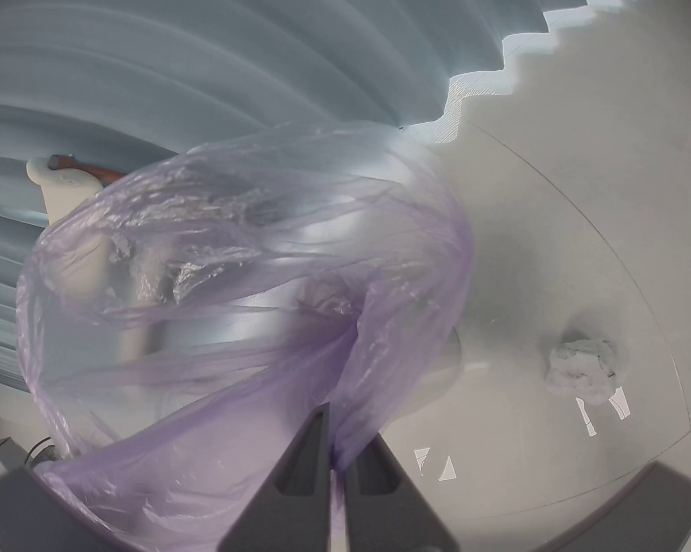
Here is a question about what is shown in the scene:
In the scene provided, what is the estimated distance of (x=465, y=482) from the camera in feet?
0.862

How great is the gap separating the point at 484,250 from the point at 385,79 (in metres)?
0.395

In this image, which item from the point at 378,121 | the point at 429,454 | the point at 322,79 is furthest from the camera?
the point at 378,121

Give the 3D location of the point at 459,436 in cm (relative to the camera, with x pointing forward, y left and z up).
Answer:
(30.1, -18.9, -25.9)

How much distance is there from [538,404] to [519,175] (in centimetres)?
37.4

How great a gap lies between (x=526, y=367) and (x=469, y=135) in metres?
0.464

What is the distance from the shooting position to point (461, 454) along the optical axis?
288 millimetres

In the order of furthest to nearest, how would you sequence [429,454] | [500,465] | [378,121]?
[378,121] → [429,454] → [500,465]

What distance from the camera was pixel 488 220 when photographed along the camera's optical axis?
1.196 ft

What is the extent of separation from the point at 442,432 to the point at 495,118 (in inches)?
24.53

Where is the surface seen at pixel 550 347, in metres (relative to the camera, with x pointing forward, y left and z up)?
(0.251, -0.291, -0.096)

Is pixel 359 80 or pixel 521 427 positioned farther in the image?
pixel 359 80

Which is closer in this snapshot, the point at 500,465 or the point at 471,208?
the point at 500,465

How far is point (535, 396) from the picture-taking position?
0.803ft

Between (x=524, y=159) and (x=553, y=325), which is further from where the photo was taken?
(x=524, y=159)

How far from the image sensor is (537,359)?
0.850 ft

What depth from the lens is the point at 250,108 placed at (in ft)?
1.325

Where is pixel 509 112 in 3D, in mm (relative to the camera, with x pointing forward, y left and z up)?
(361, -340, 345)

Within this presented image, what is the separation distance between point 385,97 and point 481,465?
732 mm

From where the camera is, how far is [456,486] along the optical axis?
27.1cm

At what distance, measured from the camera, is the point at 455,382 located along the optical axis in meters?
0.336

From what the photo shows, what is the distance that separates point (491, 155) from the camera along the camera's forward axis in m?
0.380
